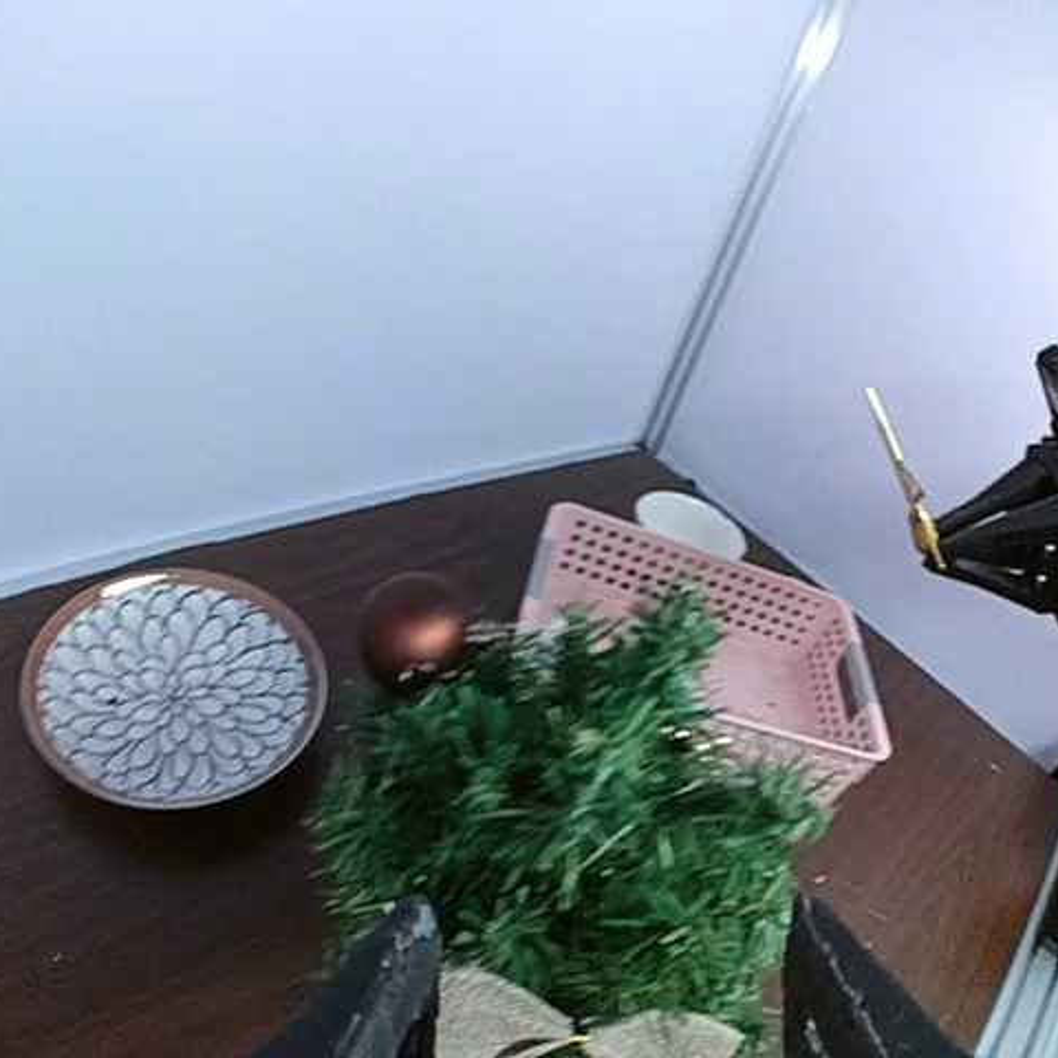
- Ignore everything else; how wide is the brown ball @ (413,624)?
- 3.9 cm.
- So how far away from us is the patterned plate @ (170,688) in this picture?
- 43.8 cm.
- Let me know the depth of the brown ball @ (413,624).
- 26.0 cm.
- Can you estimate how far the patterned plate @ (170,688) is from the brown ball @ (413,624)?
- 29.5 cm.
